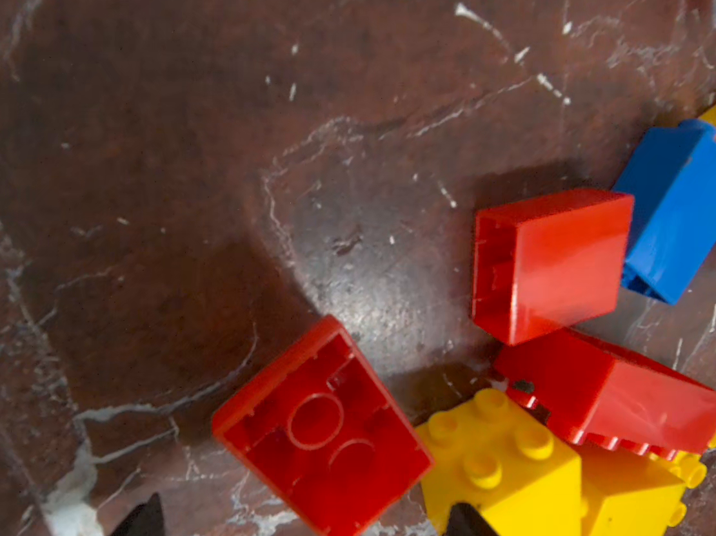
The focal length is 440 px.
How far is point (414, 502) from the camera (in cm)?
14.5
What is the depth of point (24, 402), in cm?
9.2
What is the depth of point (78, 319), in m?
0.091
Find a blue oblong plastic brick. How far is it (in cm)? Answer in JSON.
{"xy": [682, 179], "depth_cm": 11.8}
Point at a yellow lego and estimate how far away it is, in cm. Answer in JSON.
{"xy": [506, 469], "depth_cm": 11.3}
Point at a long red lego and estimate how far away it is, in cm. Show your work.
Position in the image: (316, 429)
Opposite edges: (271, 488), (383, 386)
Size in pixels = √((383 - 271)² + (488 - 386)²) = 151 px
True size ≈ 3.1 cm
Depth = focal length · true size / size in pixels = 440 · 3.1 / 151 = 9.0 cm
